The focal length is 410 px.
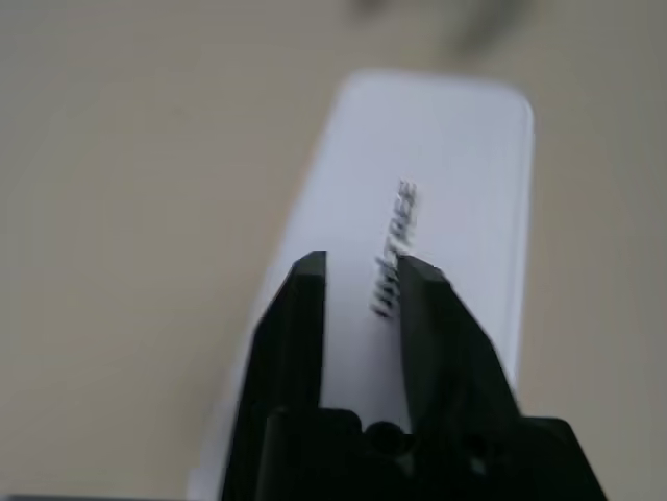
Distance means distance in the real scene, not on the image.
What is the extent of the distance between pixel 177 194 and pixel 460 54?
16.3 centimetres

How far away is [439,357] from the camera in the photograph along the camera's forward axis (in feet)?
0.26

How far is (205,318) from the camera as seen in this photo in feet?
0.51

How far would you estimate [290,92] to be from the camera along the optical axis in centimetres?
21.8

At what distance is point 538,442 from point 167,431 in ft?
0.39

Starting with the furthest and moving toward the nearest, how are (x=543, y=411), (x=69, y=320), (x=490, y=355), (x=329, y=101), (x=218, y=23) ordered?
(x=218, y=23) > (x=329, y=101) > (x=69, y=320) > (x=543, y=411) > (x=490, y=355)

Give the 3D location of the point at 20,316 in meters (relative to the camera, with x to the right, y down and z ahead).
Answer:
(-0.129, 0.026, 0.168)

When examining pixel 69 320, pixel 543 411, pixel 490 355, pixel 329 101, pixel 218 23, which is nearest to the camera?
pixel 490 355

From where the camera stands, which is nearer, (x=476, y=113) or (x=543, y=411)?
(x=543, y=411)

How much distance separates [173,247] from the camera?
17.5 cm

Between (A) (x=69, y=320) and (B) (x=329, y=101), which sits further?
(B) (x=329, y=101)

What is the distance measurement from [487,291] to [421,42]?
0.16 m

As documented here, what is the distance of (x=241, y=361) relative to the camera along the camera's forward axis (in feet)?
0.48

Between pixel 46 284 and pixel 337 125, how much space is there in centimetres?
14.3

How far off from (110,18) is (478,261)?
0.29 m

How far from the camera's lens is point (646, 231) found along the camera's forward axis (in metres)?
0.16

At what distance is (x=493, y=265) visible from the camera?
14.2cm

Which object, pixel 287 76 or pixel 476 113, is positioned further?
pixel 287 76

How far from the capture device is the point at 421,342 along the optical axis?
0.304ft

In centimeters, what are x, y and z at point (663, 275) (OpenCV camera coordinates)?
(12.1, 0.8, 15.0)

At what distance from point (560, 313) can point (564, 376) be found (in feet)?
0.07

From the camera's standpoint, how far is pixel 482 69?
0.21m

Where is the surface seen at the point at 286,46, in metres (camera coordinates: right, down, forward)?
(-0.027, -0.120, 0.238)
